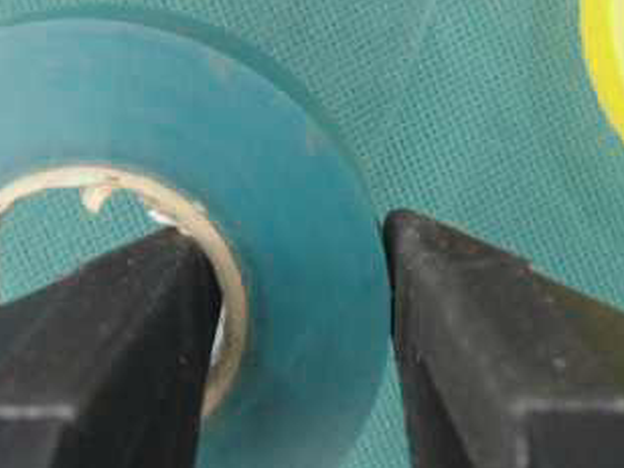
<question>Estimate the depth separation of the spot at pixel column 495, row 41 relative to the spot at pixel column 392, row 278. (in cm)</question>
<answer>6.9</answer>
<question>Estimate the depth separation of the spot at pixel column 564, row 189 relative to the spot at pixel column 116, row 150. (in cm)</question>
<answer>8.0</answer>
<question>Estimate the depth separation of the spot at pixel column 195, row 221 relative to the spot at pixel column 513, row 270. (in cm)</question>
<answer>2.7</answer>
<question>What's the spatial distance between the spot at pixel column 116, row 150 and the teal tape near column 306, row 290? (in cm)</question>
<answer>2.8</answer>
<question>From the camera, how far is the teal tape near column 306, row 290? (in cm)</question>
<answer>15.6</answer>
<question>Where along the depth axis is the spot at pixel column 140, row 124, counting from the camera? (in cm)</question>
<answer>15.1</answer>
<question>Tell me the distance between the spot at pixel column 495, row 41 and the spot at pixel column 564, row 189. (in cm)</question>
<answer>2.9</answer>
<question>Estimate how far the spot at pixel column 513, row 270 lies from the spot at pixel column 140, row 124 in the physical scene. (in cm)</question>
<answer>4.9</answer>
